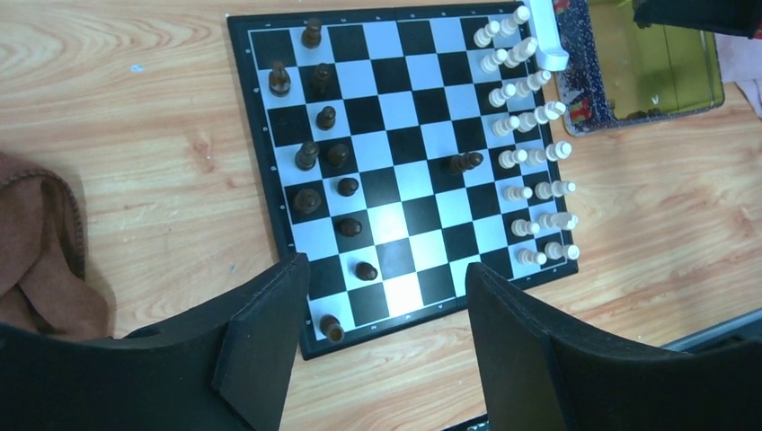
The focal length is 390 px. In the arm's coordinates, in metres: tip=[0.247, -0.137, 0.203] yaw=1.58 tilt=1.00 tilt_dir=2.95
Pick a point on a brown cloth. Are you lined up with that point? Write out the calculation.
Brown cloth: at (51, 305)
Where the gripper would land if it went straight down: (325, 260)
Error right in the image ~ -0.182 m
Error up in the image ~ -0.033 m
Image right, in the arm's axes = (cos(yaw), sin(yaw)) = (cos(1.58), sin(1.58)) = (-0.009, 1.000)
Image up, in the arm's axes = (-sin(yaw), cos(yaw)) = (-1.000, -0.009)
Move = error right * image right + error up * image up = -0.182 * (-0.009, 1.000) + (-0.033) * (-1.000, -0.009) = (0.035, -0.182) m
Goal = tip + move = (0.247, -0.137) + (0.035, -0.182) = (0.282, -0.319) m
Distance to move = sqrt(0.035**2 + (-0.182)**2) = 0.185 m
Lined up (within 0.02 m)? 0.185 >= 0.02, so no
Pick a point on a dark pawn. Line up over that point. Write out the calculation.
Dark pawn: at (305, 157)
Where the gripper would land if it went straight down: (325, 260)
Error right in the image ~ -0.022 m
Error up in the image ~ 0.073 m
Image right, in the arm's axes = (cos(yaw), sin(yaw)) = (cos(1.58), sin(1.58)) = (-0.009, 1.000)
Image up, in the arm's axes = (-sin(yaw), cos(yaw)) = (-1.000, -0.009)
Move = error right * image right + error up * image up = -0.022 * (-0.009, 1.000) + 0.073 * (-1.000, -0.009) = (-0.073, -0.023) m
Goal = tip + move = (0.247, -0.137) + (-0.073, -0.023) = (0.174, -0.160) m
Distance to move = sqrt((-0.073)**2 + (-0.023)**2) = 0.077 m
Already lined up (within 0.02 m)? 0.077 >= 0.02, so no
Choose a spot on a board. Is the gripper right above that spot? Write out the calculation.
Board: at (411, 85)
Where the gripper would land if it went straight down: (325, 260)
Error right in the image ~ 0.070 m
Error up in the image ~ 0.156 m
Image right, in the arm's axes = (cos(yaw), sin(yaw)) = (cos(1.58), sin(1.58)) = (-0.009, 1.000)
Image up, in the arm's axes = (-sin(yaw), cos(yaw)) = (-1.000, -0.009)
Move = error right * image right + error up * image up = 0.070 * (-0.009, 1.000) + 0.156 * (-1.000, -0.009) = (-0.157, 0.069) m
Goal = tip + move = (0.247, -0.137) + (-0.157, 0.069) = (0.090, -0.068) m
Distance to move = sqrt((-0.157)**2 + 0.069**2) = 0.171 m
Lined up (within 0.02 m)? 0.171 >= 0.02, so no
